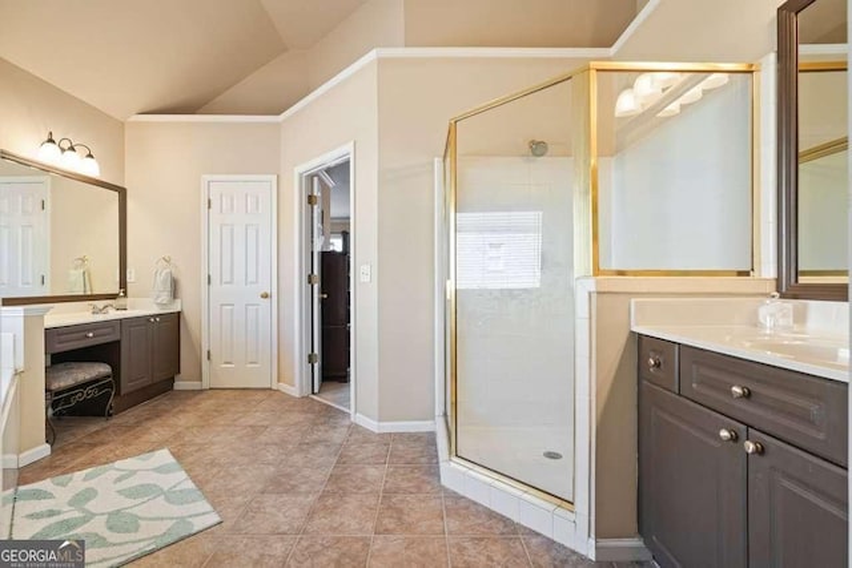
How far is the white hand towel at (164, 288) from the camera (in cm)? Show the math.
Edge pixels: (164, 267), (164, 305)
Physical span: about 34.1 cm
Apparent span = 305 - 267 = 38 px
Focal length: about 400 px
Distance = focal length * physical span / apparent span = 400 * 34.1 / 38 = 358.9 cm
